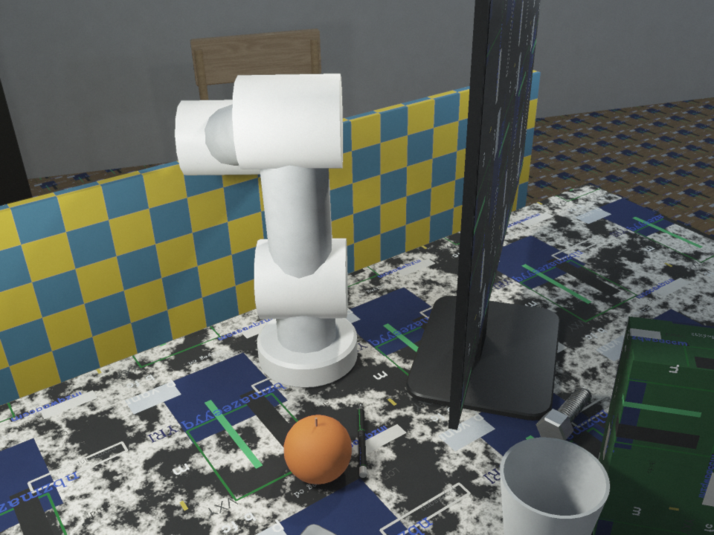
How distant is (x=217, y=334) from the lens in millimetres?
985

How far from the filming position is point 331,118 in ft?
2.32

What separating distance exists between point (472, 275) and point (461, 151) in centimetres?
82.3

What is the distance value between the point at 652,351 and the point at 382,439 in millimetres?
327

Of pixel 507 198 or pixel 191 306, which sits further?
pixel 191 306

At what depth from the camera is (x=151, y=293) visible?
110.5cm

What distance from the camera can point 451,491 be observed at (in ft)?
2.46

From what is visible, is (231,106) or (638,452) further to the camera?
(231,106)

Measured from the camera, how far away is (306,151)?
2.370 feet

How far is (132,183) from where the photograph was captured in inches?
39.88

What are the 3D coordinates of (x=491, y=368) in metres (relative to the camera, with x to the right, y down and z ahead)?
(0.164, 0.123, 0.897)

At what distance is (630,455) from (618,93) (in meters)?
3.92

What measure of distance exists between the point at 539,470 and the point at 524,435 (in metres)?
0.14

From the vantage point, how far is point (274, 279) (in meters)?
0.83

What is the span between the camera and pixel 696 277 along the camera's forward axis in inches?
42.66

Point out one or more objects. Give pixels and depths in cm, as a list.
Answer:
- monitor (488, 200): 61.9 cm
- pen (361, 443): 79.7 cm

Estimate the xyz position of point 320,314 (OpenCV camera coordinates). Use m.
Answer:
(-0.043, 0.055, 0.856)

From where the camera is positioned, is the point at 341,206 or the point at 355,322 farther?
the point at 341,206
